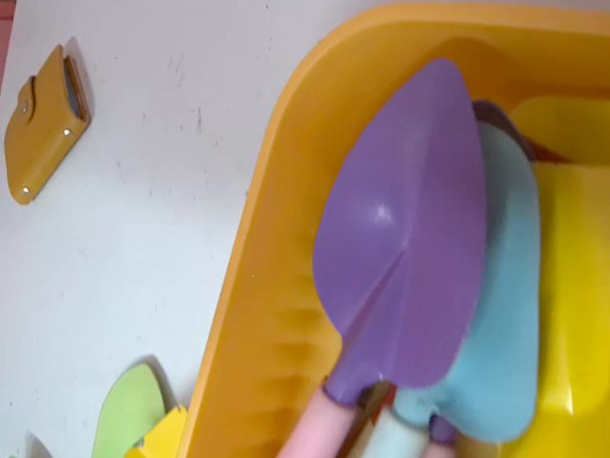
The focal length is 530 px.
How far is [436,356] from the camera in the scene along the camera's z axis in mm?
166

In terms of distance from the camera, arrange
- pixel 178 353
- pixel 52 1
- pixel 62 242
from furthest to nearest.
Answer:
pixel 52 1 → pixel 62 242 → pixel 178 353

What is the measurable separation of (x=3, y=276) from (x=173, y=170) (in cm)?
24.7

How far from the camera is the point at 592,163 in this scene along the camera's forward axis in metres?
0.161

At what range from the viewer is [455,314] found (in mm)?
162

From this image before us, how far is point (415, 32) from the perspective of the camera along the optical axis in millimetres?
176

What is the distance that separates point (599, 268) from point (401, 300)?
0.184ft

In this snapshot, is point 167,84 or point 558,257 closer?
point 558,257

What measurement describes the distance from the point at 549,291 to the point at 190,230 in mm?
228

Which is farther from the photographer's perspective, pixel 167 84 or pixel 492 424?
pixel 167 84

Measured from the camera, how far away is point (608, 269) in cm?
14.8

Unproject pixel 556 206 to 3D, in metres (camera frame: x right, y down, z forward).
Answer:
(0.074, -0.006, 0.159)

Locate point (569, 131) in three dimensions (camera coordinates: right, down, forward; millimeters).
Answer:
(82, -28, 166)

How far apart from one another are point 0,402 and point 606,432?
0.487 meters

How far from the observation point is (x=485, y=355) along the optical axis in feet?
0.539

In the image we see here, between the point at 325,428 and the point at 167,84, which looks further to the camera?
the point at 167,84

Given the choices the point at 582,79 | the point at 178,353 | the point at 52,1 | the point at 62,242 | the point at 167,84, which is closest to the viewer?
the point at 582,79

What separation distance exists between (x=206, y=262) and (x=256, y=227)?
11.9 cm

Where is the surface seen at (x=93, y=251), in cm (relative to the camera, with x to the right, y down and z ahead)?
(-16.0, 1.6, 40.2)

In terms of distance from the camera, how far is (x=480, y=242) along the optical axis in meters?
0.158

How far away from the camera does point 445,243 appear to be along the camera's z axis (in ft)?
0.525

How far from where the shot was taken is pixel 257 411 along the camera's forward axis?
9.38 inches

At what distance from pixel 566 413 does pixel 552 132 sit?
8.0cm
